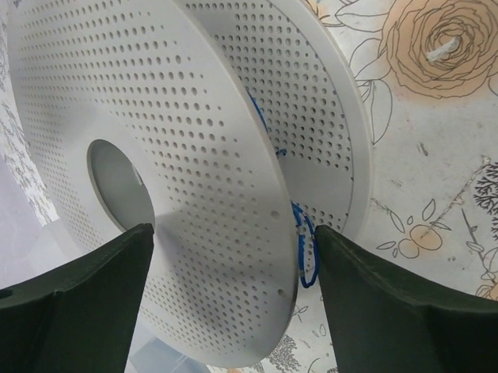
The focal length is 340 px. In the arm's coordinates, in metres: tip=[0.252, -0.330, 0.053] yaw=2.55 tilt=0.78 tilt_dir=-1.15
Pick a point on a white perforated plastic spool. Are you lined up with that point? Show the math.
White perforated plastic spool: pixel (124, 79)
Spot straight below the gripper: (234, 229)
Offset right in the image ≈ -0.030 m
Offset up in the image ≈ 0.063 m
Image right, in the arm's axes = (cos(yaw), sin(yaw)) = (cos(2.55), sin(2.55)) = (-0.830, 0.558)
Image up, in the arm's axes = (-sin(yaw), cos(yaw)) = (-0.558, -0.830)
Move = offset right × image right + offset up × image up = -0.030 × (-0.830, 0.558) + 0.063 × (-0.558, -0.830) = (-0.010, -0.069) m
Target = tip + move = (0.252, -0.330) + (-0.010, -0.069) = (0.242, -0.399) m
Distance to move = √((-0.010)² + (-0.069)²) = 0.070 m
Lined up (within 0.02 m)? 0.070 ≥ 0.02, so no
